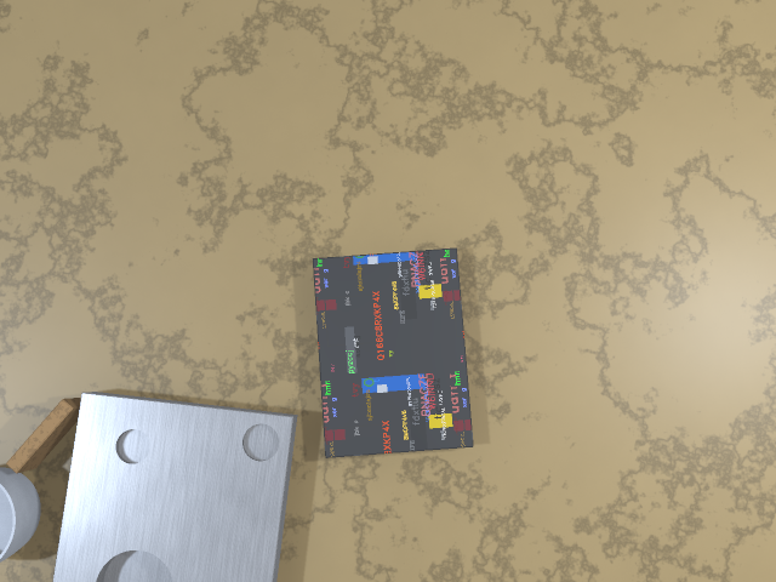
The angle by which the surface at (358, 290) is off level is 0°.
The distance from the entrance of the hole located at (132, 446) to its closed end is 0.005 m.
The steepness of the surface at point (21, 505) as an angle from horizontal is 88°.
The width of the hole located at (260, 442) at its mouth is 0.022 m.
